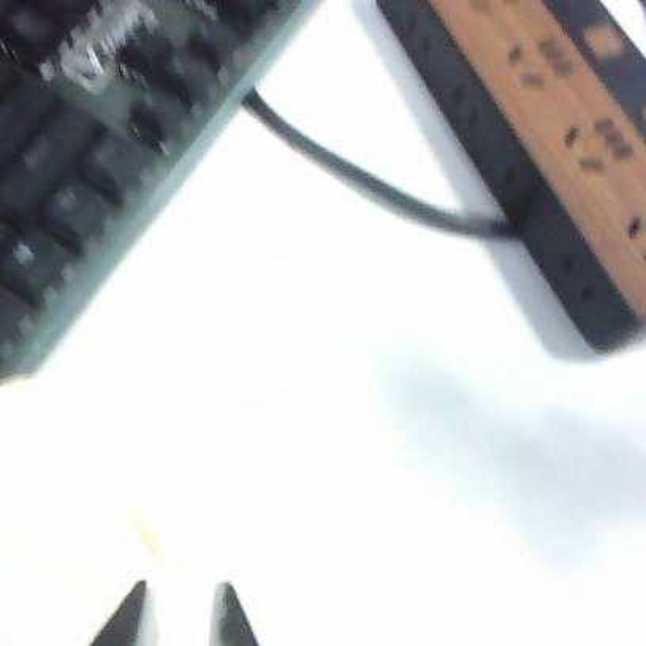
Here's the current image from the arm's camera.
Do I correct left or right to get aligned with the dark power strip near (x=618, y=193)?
Confirmed: right.
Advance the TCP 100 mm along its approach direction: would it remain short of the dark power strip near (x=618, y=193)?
yes
